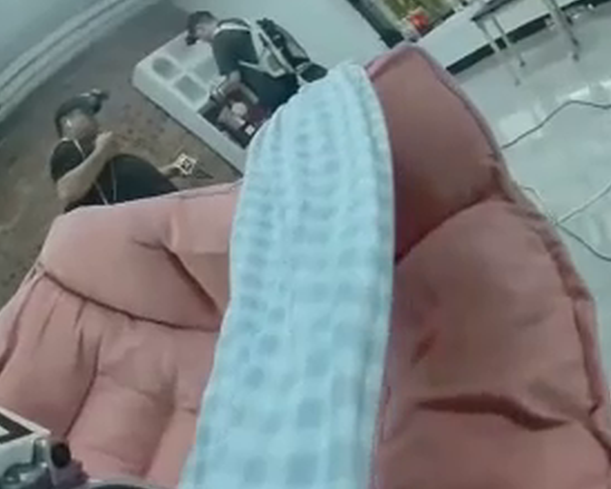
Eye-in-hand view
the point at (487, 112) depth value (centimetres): 162.8
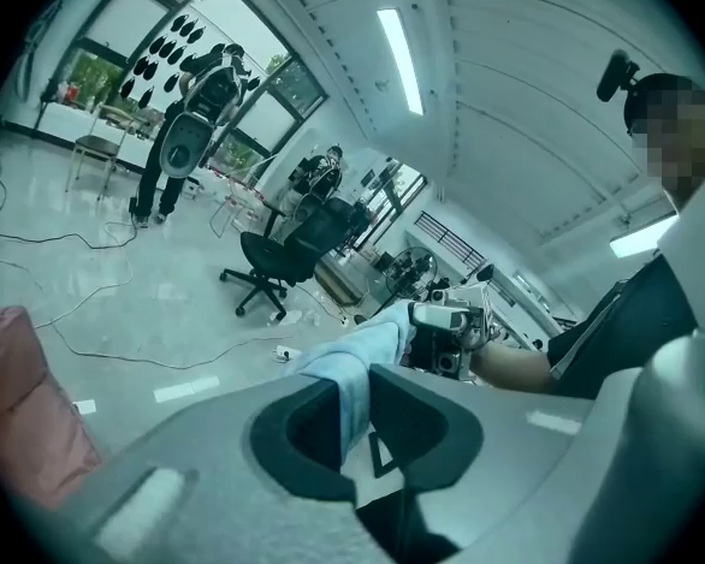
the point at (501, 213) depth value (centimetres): 251.3
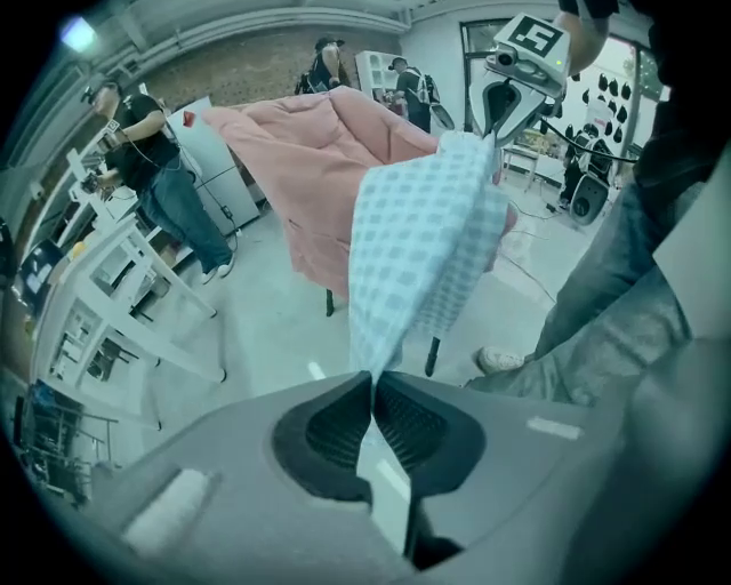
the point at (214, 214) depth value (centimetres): 144.5
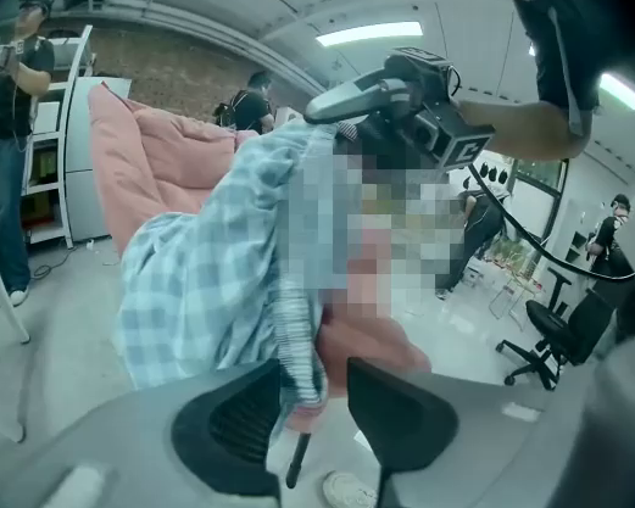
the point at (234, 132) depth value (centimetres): 61.0
